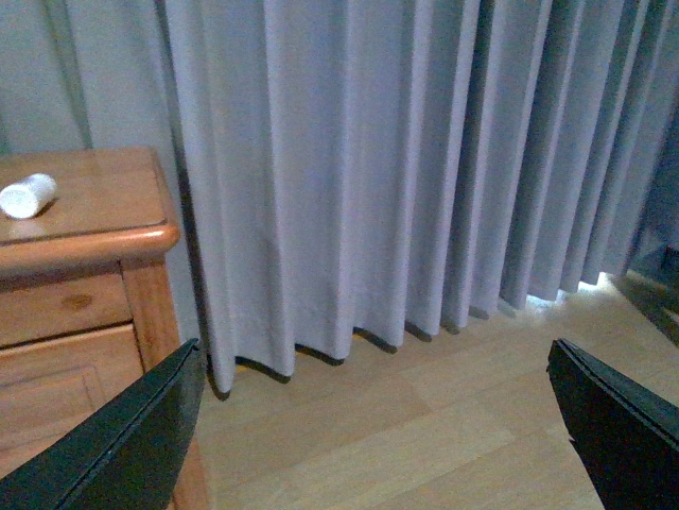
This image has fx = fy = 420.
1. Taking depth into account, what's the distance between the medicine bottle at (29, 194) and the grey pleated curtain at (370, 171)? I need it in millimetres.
611
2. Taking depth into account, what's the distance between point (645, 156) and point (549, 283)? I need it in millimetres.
441
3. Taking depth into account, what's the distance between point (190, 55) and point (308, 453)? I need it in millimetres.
705
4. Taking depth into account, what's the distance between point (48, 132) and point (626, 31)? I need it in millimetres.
1202
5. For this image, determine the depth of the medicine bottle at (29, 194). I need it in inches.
14.7
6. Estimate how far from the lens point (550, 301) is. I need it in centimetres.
121.1
